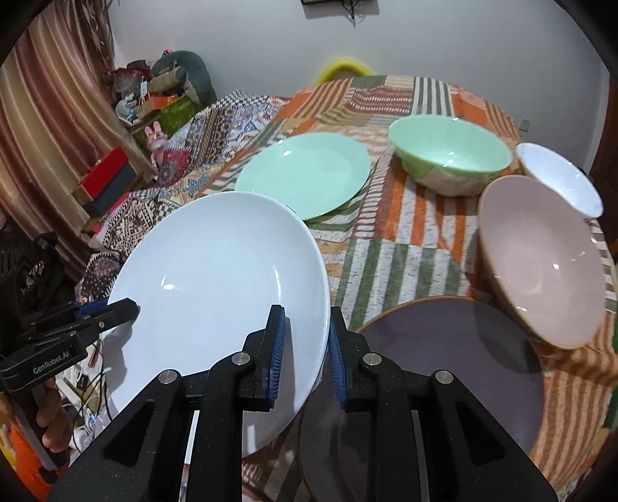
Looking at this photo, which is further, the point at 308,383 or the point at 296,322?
the point at 296,322

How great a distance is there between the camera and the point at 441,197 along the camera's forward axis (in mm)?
209

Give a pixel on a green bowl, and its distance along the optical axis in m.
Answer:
(448, 158), 0.231 m

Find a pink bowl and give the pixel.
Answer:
(540, 258)

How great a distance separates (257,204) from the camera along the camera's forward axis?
0.151 meters

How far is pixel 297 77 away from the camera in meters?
1.158

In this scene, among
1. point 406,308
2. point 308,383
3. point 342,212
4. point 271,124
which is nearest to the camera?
point 308,383

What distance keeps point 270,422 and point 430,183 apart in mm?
226

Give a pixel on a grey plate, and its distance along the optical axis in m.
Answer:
(444, 363), 0.130 m

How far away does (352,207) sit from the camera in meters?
0.240

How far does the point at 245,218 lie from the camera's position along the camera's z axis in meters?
0.155

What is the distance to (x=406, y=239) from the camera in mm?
183

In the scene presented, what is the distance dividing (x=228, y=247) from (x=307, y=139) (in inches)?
9.93

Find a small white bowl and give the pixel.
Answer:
[559, 177]

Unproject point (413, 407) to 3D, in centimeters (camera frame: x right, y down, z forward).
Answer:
(3.7, 5.0, 6.1)

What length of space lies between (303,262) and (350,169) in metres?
0.201

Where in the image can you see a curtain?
[49, 135]

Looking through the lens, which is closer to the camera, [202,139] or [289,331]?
[289,331]

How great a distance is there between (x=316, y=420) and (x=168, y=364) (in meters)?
0.104

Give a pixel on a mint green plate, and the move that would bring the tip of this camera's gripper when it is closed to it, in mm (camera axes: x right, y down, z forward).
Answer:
(305,175), offset (3, -144, 174)

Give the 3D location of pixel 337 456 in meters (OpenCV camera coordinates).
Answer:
(0.023, 0.127, 0.111)

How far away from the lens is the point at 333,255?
21.2cm

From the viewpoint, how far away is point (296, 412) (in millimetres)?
88
